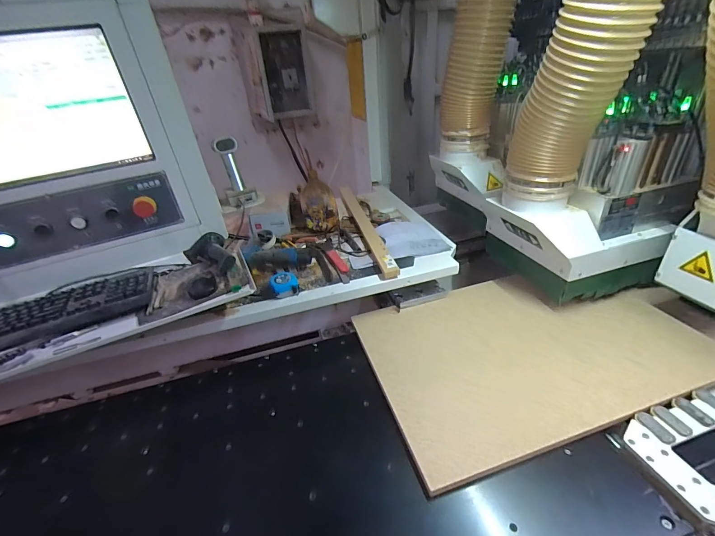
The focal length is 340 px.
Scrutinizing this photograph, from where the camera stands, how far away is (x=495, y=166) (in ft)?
3.54

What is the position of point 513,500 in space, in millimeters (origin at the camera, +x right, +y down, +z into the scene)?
(250, 374, 546)

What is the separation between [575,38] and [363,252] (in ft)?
2.19

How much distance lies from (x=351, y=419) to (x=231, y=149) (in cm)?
73.6

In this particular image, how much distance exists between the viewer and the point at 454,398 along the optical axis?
0.70m

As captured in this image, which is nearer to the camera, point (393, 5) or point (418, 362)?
point (418, 362)

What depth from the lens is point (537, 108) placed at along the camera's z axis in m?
0.75

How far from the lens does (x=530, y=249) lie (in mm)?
938

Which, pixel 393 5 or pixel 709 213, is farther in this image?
pixel 393 5

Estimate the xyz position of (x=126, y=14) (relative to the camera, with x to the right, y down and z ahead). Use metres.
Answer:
(-0.425, -0.466, 0.624)

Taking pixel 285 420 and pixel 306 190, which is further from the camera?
pixel 306 190

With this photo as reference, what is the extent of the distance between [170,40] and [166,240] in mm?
1670

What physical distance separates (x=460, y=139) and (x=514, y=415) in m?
0.81

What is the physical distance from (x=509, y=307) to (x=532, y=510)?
50.0 cm

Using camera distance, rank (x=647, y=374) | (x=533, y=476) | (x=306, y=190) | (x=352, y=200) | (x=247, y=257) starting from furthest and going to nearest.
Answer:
(x=352, y=200), (x=306, y=190), (x=247, y=257), (x=647, y=374), (x=533, y=476)

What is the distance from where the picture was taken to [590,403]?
664mm

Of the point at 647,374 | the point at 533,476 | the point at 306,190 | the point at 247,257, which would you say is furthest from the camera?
the point at 306,190

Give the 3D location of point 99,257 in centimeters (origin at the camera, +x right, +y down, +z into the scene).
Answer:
(-63.0, -2.6, 83.0)

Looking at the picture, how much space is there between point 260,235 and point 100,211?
1.417 feet

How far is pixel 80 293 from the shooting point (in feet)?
2.46

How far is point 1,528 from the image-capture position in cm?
58.5

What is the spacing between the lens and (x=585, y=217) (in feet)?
2.77

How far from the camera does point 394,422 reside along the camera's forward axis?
68.3 centimetres
